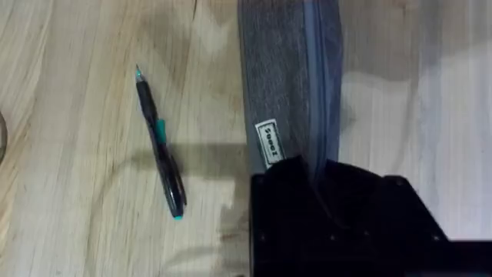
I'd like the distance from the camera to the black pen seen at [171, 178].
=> 250 mm
